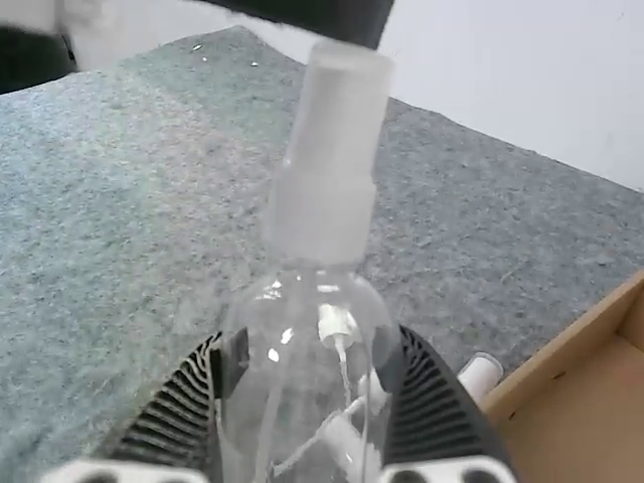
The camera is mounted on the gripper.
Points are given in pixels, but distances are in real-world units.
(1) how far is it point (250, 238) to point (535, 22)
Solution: Going straight from point (250, 238) to point (535, 22) covers 0.312 metres.
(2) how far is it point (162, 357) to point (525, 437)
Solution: Going straight from point (162, 357) to point (525, 437) covers 0.205 metres.
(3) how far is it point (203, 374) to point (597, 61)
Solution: Going straight from point (203, 374) to point (597, 61) covers 0.421 metres.
